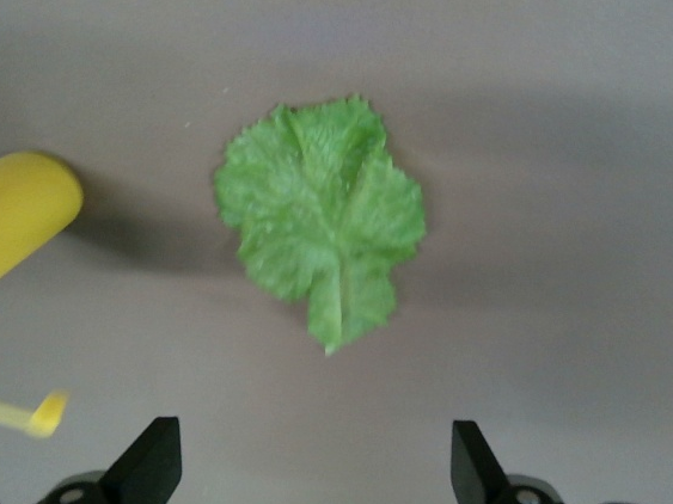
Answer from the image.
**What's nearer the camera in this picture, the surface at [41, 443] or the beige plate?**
Not in frame.

